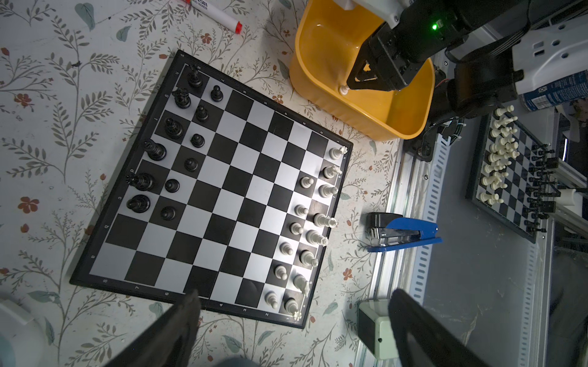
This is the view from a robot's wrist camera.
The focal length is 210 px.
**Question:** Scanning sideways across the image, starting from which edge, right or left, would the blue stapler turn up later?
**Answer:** left

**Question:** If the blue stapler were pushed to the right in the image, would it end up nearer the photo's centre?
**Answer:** no

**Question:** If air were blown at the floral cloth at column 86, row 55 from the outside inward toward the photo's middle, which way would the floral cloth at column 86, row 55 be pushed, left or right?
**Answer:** right

